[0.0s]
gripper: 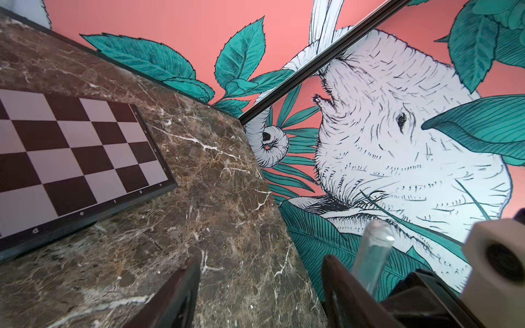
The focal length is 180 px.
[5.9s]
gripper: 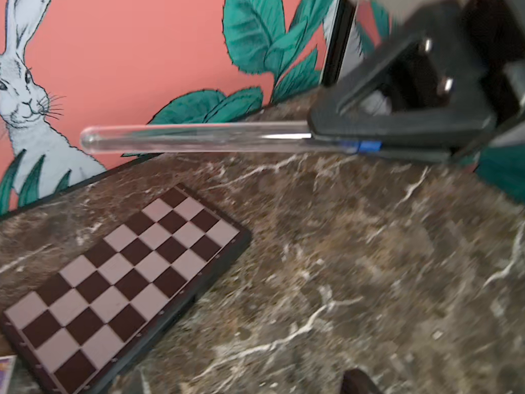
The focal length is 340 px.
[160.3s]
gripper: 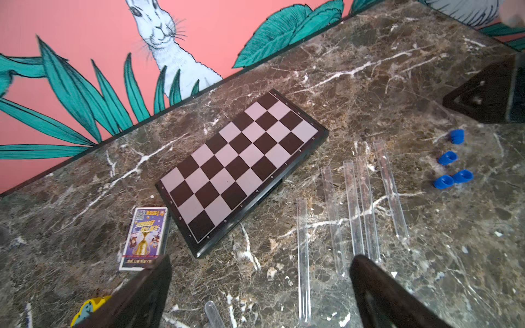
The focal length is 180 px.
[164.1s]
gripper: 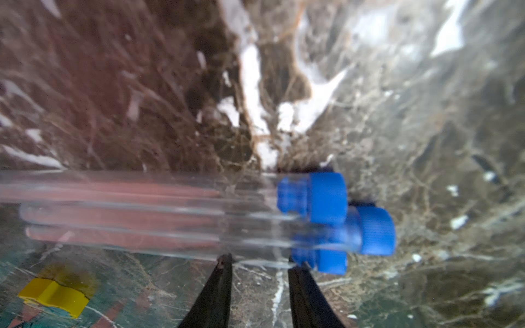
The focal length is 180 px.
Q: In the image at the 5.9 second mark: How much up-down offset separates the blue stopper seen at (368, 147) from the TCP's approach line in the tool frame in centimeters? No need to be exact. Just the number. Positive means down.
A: -3
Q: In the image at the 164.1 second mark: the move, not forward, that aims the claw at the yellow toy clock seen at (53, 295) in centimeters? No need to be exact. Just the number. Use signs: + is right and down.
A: -19, 10
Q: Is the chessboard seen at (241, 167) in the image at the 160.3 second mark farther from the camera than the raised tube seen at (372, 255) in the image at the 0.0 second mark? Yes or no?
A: Yes.
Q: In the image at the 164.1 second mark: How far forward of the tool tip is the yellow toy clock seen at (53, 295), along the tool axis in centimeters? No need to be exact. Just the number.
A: 4
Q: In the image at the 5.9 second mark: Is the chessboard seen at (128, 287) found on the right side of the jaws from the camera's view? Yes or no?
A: No.
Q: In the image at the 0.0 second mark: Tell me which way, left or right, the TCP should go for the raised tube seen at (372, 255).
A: right
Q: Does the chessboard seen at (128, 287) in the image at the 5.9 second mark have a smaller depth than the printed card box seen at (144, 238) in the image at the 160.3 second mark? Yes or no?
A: No.
